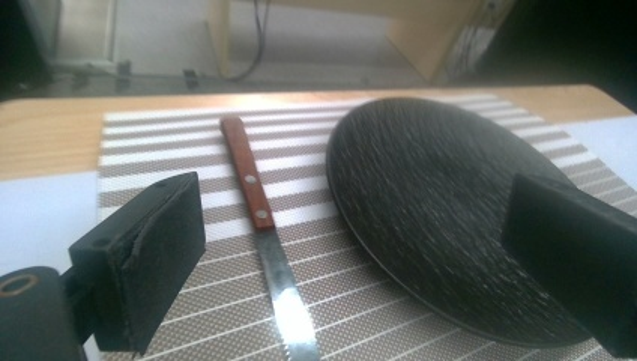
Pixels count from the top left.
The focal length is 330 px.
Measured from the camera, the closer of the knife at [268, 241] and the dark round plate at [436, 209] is the knife.
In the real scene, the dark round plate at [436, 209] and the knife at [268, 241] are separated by 120 mm, point to point.
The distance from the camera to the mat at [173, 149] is 221 mm.
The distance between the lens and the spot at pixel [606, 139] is 385 mm.
